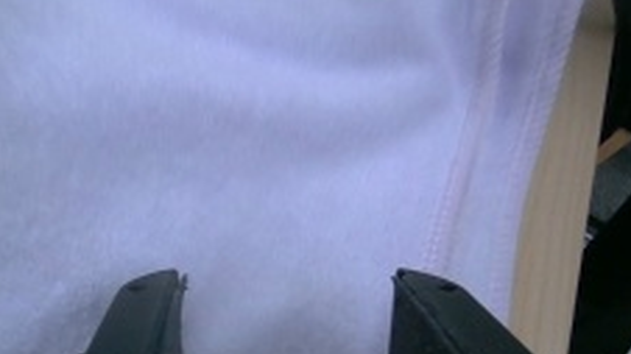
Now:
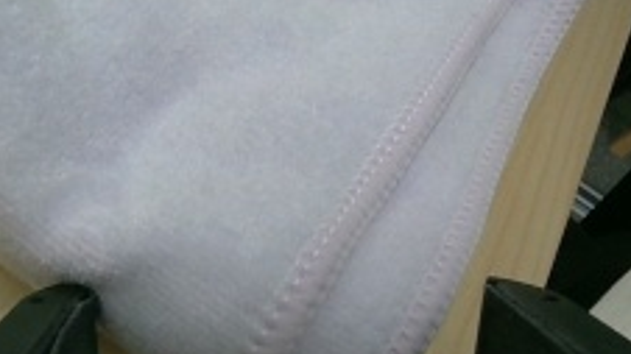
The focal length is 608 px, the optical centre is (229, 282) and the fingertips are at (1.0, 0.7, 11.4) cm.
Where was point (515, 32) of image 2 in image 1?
[492, 167]
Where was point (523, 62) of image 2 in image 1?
[505, 197]
